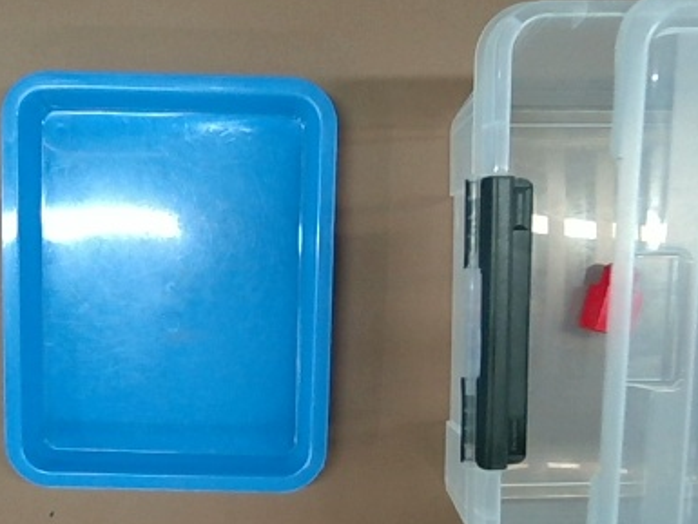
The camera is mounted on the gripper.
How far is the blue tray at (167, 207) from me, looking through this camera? Somewhere near 22.9 in.
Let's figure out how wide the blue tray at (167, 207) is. I'd say 10.3 in.
